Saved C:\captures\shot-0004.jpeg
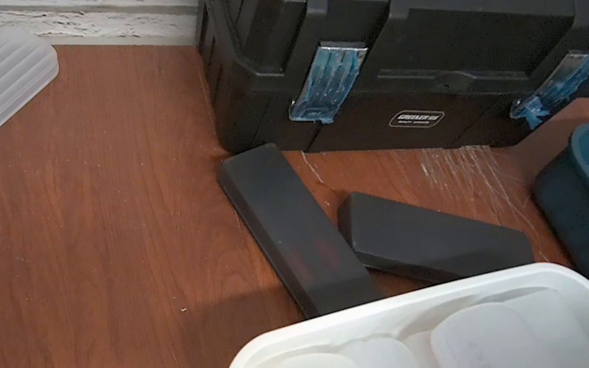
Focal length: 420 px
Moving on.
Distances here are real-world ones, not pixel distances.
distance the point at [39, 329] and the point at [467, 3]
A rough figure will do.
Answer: roughly 43 cm
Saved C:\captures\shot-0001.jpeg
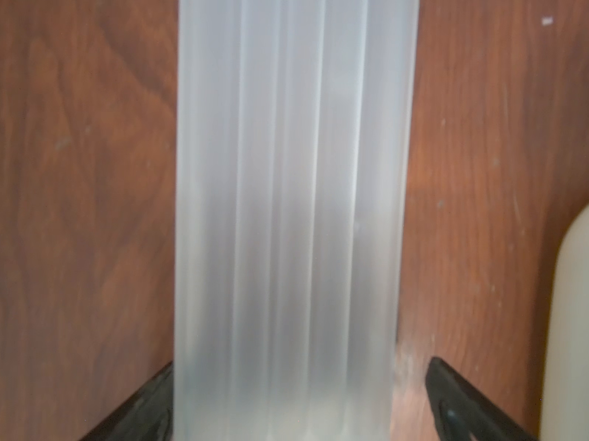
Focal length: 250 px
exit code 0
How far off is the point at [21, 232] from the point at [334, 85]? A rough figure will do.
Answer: roughly 12 cm
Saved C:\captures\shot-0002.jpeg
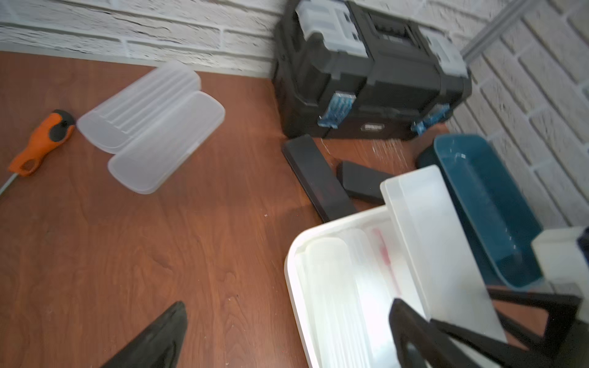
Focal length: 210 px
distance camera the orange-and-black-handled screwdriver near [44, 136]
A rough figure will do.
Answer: roughly 29 cm
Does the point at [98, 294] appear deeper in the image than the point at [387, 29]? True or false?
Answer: false
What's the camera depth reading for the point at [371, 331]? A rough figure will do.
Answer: roughly 34 cm
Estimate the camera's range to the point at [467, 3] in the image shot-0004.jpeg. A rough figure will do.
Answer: roughly 41 cm
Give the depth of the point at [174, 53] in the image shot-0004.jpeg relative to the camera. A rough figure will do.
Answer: roughly 52 cm
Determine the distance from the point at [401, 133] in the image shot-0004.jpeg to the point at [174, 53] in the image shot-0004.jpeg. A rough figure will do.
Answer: roughly 28 cm
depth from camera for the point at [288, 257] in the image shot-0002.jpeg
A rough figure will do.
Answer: roughly 31 cm
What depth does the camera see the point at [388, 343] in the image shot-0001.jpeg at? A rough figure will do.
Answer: roughly 10 cm
